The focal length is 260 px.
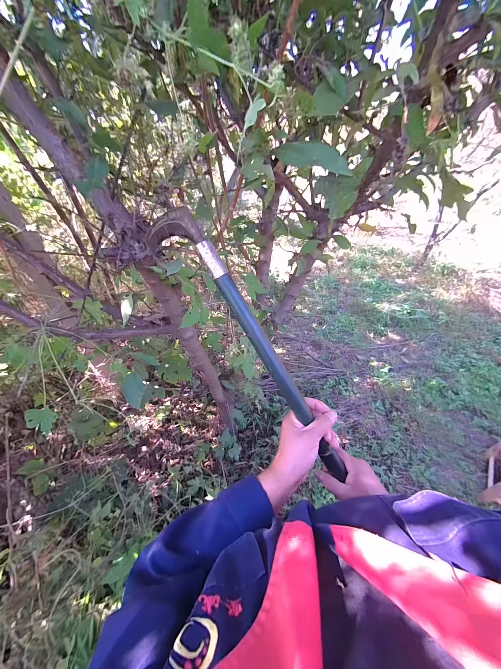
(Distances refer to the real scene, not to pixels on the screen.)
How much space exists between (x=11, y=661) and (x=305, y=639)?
1.01m

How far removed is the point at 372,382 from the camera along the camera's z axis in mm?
1969

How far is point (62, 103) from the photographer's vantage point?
0.38 m

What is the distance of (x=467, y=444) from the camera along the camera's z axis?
1550 mm

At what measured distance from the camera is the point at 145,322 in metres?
0.75

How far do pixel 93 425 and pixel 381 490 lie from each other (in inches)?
45.71

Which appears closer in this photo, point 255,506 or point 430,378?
point 255,506

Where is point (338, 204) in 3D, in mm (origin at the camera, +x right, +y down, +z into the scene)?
(130, -191, 380)

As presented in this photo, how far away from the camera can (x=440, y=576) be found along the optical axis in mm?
171

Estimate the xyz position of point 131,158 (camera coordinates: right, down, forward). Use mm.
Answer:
(-240, -354, 521)

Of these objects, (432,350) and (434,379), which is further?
(432,350)

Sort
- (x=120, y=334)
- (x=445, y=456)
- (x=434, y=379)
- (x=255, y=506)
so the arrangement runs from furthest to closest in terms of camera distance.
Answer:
(x=434, y=379) > (x=445, y=456) > (x=120, y=334) > (x=255, y=506)

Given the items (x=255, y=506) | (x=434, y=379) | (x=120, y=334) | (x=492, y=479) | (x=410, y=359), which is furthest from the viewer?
(x=410, y=359)

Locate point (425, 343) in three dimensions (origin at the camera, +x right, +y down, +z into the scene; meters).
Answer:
(1.600, 0.085, 2.365)

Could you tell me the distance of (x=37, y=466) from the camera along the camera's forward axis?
956mm

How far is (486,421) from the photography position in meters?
1.63

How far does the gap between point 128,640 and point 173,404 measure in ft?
5.06

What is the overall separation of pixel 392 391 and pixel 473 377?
2.171 feet

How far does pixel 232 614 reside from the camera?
0.20m

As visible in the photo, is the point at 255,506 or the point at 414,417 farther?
the point at 414,417

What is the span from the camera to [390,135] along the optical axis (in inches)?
13.79

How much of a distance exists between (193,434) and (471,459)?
163.3cm

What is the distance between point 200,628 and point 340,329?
258.3 centimetres
